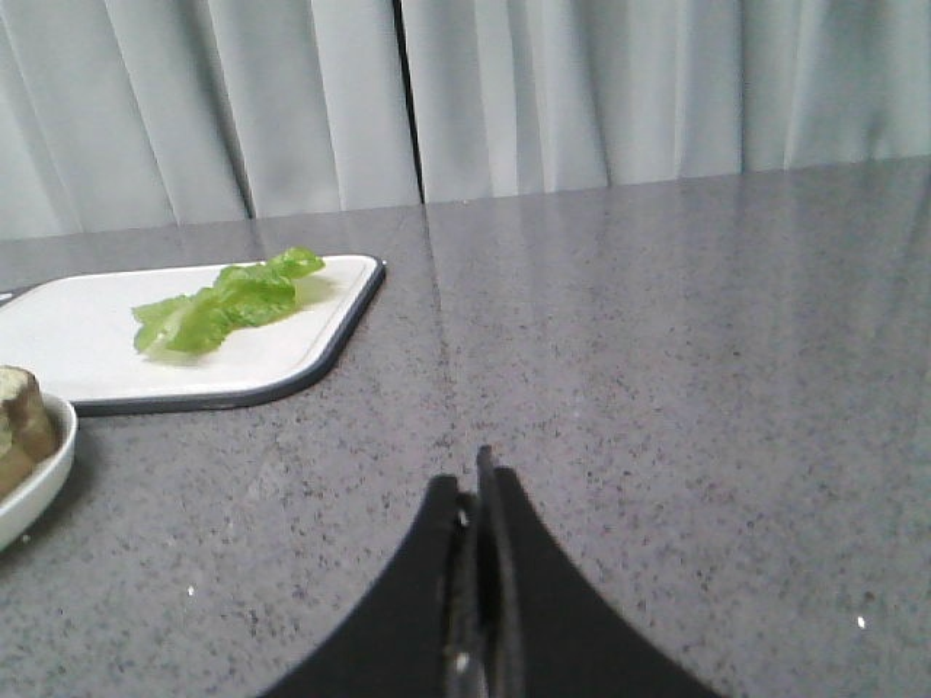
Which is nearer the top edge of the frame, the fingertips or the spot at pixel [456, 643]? The fingertips
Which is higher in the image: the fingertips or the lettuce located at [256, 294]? The lettuce located at [256, 294]
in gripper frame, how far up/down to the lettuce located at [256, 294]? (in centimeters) Down 7.8 centimeters
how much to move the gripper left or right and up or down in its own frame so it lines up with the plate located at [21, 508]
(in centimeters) Left 18.4 centimeters, then down 10.0 centimeters
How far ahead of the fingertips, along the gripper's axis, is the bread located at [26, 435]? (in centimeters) 20.8 centimeters
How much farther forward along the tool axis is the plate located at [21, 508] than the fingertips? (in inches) 6.0 inches
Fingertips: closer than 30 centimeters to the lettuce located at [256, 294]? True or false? False
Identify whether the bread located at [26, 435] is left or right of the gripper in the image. Left
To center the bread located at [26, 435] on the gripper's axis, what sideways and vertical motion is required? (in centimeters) Left 21.3 centimeters, then down 9.8 centimeters
